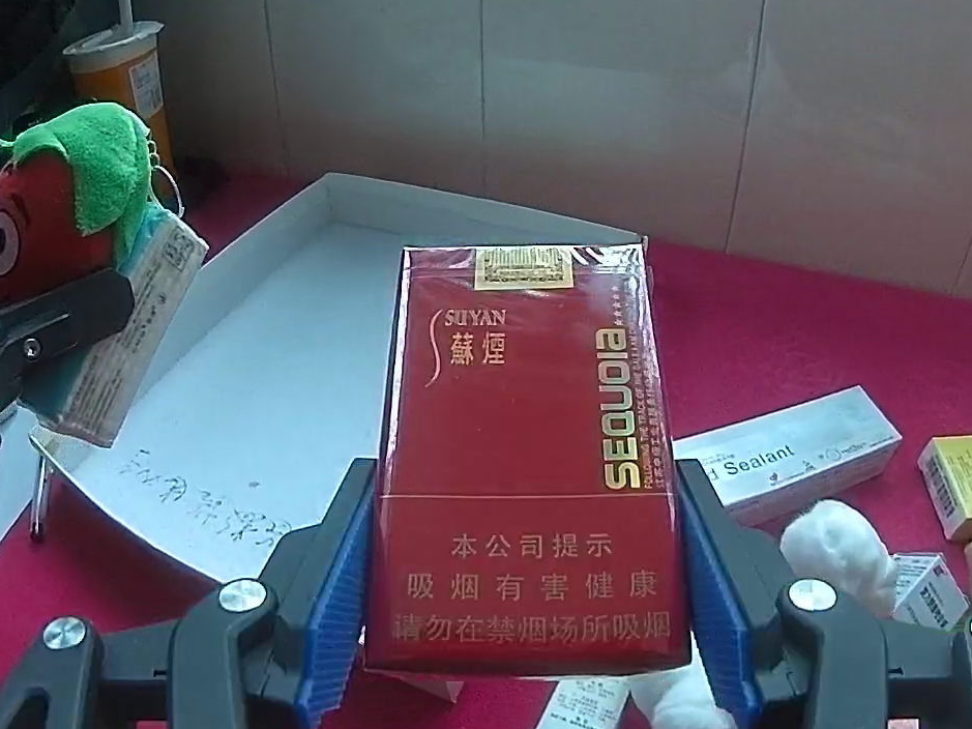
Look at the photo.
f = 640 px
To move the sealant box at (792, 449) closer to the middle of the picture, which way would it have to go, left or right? Left.
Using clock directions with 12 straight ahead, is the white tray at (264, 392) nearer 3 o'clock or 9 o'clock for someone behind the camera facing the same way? 9 o'clock.
